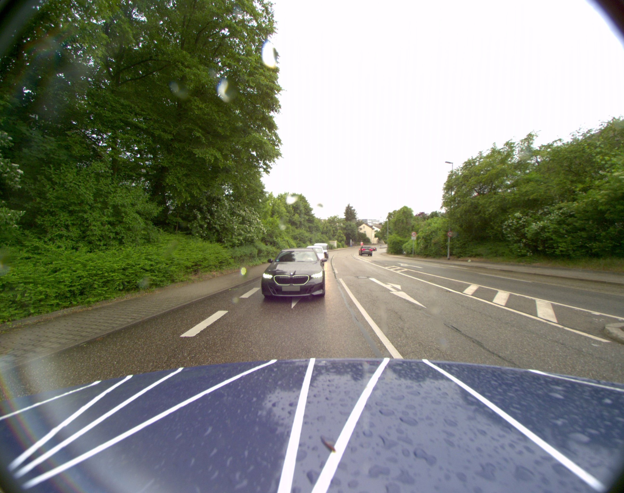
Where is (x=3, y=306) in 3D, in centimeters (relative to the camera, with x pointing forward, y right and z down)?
(406, -575, 107)

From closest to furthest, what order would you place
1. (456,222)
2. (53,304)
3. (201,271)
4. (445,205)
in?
(53,304) → (201,271) → (456,222) → (445,205)

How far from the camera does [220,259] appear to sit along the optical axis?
10.8 m

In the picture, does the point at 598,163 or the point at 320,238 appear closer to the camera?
the point at 598,163

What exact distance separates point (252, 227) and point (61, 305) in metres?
11.0

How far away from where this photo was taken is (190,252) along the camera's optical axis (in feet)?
30.7

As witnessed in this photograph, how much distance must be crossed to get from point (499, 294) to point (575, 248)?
9.75 m

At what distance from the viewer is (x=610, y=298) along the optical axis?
7.03m

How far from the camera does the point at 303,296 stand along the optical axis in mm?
5964

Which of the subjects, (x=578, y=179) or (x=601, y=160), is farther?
(x=578, y=179)

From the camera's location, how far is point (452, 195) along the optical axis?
2055 cm

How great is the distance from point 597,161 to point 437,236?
15552 millimetres

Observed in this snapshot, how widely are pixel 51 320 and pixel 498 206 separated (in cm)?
2263

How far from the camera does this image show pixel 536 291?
25.8ft

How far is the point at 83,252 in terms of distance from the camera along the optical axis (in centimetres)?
575

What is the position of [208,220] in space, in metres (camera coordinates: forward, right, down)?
(12.09, -5.79, -1.56)

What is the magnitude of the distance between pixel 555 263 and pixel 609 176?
224 inches

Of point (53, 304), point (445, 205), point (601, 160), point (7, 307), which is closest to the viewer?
point (7, 307)

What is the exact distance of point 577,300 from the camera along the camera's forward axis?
6566 mm

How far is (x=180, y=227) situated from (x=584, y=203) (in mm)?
22018

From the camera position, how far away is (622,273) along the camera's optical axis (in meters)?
10.2

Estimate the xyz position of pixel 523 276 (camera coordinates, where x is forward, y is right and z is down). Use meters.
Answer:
(12.04, 11.55, 1.52)

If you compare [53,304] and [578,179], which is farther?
[578,179]
